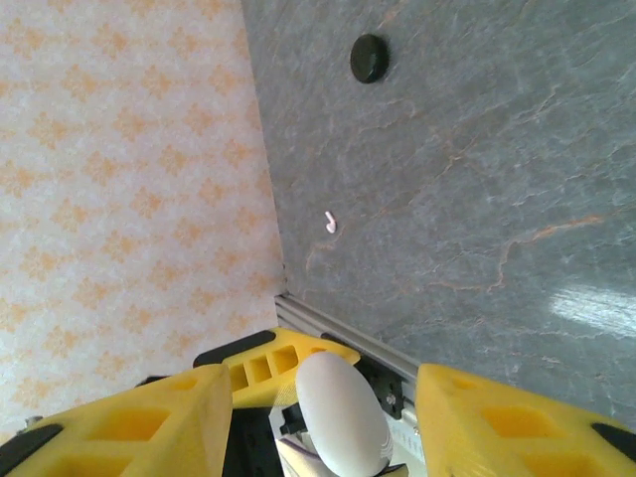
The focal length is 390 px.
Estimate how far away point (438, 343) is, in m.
0.440
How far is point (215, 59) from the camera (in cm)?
76.1
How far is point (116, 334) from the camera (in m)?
0.720
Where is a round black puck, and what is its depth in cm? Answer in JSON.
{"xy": [370, 52], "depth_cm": 40.4}
